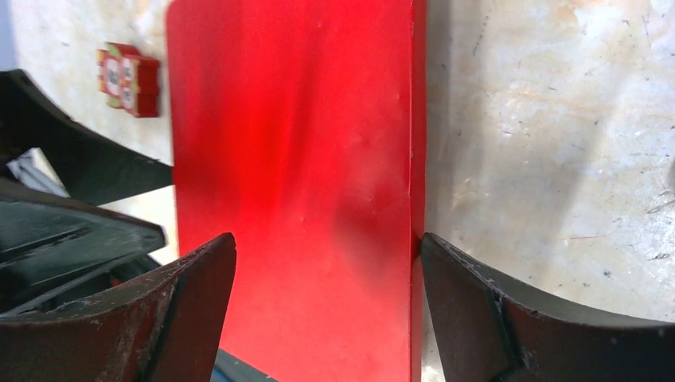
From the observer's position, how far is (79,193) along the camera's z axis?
24.8 centimetres

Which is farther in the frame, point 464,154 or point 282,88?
point 282,88

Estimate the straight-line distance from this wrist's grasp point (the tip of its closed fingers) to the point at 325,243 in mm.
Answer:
27

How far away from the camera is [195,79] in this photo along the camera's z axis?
0.226 meters

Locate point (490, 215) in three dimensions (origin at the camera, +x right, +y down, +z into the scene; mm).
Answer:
(70, 10, 157)

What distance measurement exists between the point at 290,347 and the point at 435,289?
0.112 meters

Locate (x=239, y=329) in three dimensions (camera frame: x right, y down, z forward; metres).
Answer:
(-0.066, 0.091, 0.229)

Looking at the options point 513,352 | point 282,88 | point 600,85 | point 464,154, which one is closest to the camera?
point 513,352

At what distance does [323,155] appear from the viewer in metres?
0.168

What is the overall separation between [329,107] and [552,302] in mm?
121

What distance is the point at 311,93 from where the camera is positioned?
0.554 feet

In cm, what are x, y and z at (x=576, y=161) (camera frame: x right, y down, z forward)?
(9.4, -1.3, 13.4)

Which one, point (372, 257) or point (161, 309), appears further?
point (372, 257)

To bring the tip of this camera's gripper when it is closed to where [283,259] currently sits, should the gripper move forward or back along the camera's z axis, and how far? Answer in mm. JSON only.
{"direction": "forward", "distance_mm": 46}

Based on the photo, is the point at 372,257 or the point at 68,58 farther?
the point at 68,58

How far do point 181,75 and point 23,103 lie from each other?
9.9 centimetres

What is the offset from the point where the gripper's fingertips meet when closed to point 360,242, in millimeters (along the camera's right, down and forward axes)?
(14, 3, 13)

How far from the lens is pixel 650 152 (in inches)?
4.76

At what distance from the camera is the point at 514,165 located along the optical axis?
0.482 ft

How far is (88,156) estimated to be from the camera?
24.1cm

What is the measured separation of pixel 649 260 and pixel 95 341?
0.173 meters

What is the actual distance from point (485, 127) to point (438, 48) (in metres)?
0.042

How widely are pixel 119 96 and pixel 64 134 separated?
7.7 centimetres

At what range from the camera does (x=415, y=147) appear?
145mm

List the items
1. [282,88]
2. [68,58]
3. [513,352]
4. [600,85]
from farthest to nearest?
[68,58] → [282,88] → [600,85] → [513,352]

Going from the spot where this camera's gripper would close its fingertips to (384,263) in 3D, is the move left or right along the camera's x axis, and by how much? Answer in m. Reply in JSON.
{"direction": "right", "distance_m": 0.025}

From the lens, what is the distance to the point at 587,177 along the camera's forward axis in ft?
0.436
